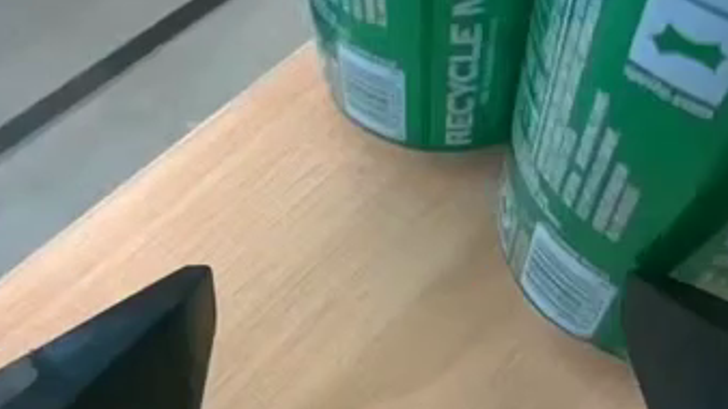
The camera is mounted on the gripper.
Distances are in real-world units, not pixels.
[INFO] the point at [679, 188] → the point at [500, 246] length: 68 mm.
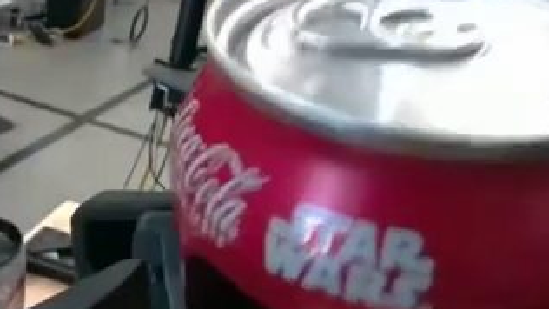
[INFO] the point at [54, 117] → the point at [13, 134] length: 301 mm.
